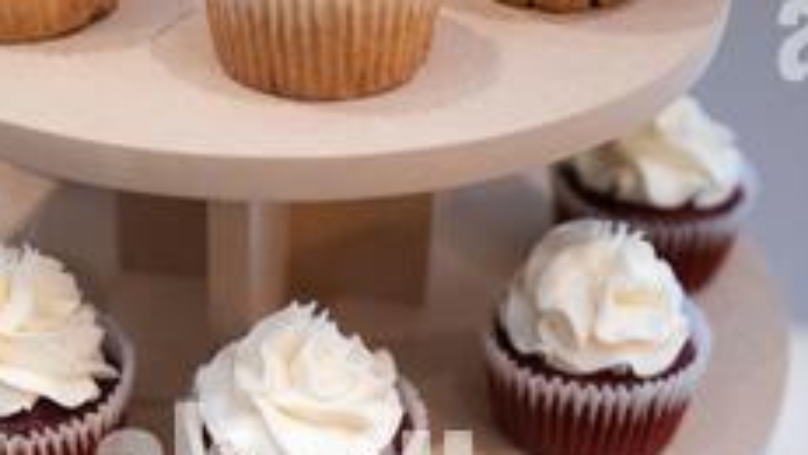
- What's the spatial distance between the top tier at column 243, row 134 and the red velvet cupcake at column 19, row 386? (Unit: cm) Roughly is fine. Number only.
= 12
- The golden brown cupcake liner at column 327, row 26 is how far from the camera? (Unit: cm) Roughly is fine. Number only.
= 66
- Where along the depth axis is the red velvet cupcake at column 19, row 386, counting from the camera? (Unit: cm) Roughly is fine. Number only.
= 73
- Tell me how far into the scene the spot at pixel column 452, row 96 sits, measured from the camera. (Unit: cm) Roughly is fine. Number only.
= 67
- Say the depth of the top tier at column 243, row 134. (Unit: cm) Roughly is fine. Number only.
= 65
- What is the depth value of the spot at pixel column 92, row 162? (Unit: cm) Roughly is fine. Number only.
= 65
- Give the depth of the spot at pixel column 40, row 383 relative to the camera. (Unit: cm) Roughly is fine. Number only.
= 73
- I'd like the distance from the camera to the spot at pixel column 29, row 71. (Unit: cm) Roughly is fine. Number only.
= 68
